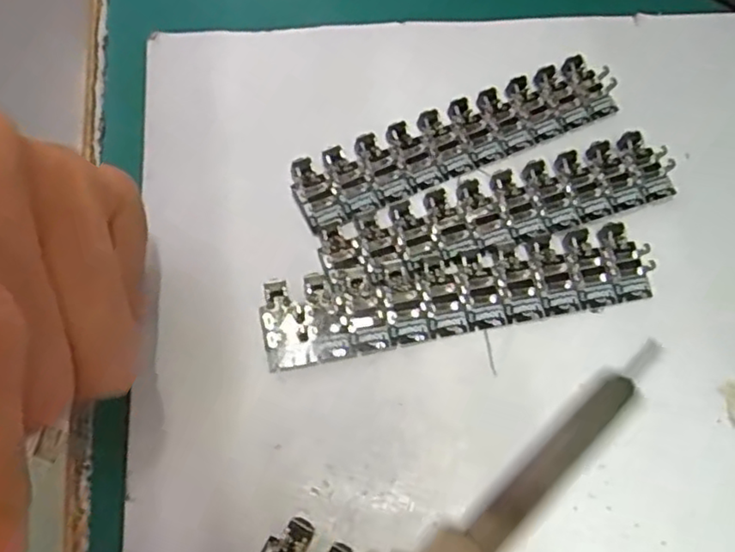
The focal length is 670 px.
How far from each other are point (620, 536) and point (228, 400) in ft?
0.340

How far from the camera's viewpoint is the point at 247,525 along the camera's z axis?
0.161 metres

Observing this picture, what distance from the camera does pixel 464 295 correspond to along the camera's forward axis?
188 millimetres

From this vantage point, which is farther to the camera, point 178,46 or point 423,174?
point 178,46

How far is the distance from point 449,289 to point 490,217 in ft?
0.089

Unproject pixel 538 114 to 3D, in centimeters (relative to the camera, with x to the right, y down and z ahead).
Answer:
(5.5, -5.2, 21.6)

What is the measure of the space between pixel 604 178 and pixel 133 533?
0.164 meters

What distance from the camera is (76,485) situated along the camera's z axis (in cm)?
16.8

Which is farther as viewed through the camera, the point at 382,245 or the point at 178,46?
the point at 178,46

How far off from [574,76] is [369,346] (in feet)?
0.381

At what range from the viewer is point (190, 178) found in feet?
0.657

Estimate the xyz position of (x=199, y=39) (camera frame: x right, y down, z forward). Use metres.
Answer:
(-0.057, -0.080, 0.229)

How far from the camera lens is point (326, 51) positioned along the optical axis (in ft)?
0.751

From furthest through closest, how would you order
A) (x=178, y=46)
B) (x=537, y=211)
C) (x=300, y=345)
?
(x=178, y=46)
(x=537, y=211)
(x=300, y=345)

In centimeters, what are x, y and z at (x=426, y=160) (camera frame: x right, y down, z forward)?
(1.8, -3.6, 20.7)

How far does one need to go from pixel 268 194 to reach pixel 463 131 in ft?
0.212

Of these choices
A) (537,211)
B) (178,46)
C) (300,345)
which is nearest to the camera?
(300,345)

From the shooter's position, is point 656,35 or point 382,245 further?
point 656,35

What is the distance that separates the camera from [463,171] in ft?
0.685

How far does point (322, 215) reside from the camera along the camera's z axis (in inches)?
7.86

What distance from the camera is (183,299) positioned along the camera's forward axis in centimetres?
18.2

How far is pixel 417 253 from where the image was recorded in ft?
0.632
